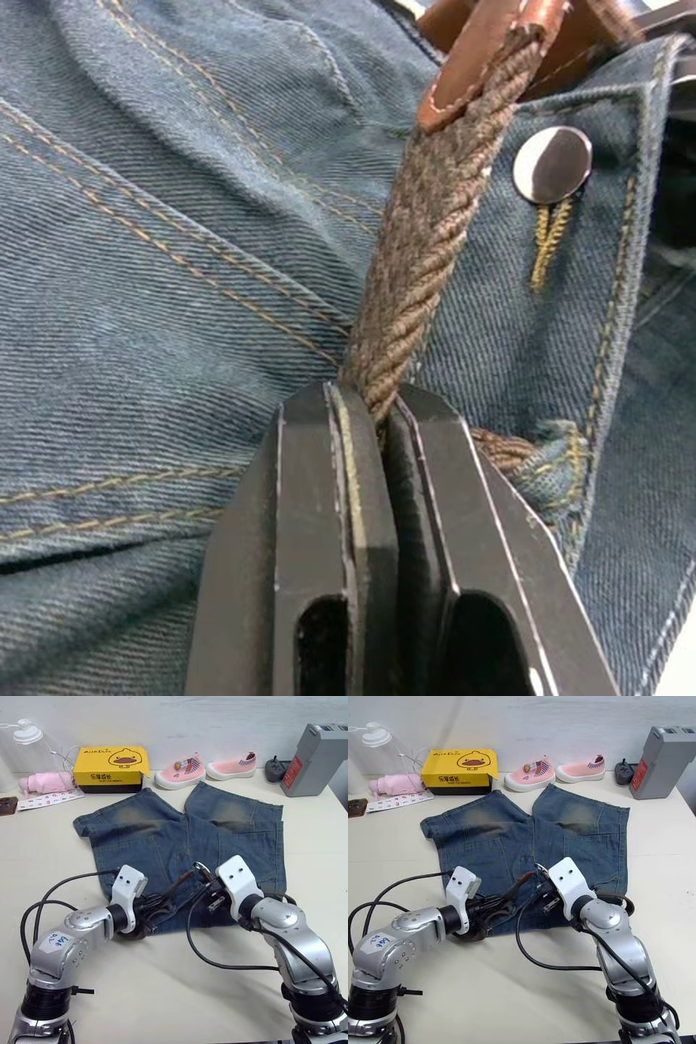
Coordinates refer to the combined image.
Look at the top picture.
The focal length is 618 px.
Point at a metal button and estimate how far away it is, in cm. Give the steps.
Pixel: (552, 161)
Opposite edges: (522, 195), (585, 133)
Size in the image = sqrt((585 - 522)**2 + (195 - 133)**2) = 88 px
Physical size ~ 1.6 cm
Depth = focal length * physical size / size in the image = 618 * 1.6 / 88 = 11.2 cm
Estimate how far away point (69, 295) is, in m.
0.113
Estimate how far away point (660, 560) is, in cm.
11.8
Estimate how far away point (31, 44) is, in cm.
14.4
